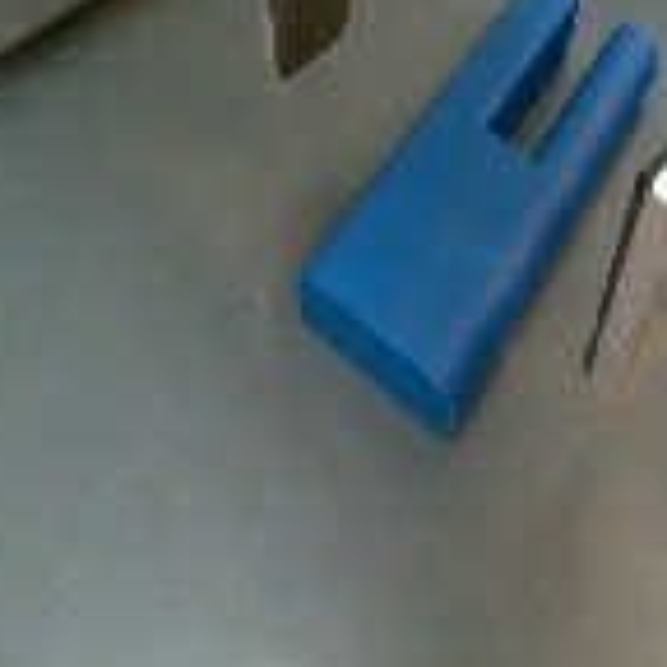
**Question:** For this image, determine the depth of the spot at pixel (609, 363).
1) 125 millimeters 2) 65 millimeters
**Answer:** 1)

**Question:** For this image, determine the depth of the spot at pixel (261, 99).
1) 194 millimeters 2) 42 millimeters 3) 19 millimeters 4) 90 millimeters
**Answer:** 1)

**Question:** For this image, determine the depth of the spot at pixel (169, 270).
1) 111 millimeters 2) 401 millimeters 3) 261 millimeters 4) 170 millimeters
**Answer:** 4)

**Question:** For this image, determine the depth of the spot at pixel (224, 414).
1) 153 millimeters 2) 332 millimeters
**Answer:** 1)

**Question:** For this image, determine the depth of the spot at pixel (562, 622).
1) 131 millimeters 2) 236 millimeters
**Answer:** 1)

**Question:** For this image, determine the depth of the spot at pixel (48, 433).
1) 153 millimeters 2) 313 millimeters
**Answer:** 1)

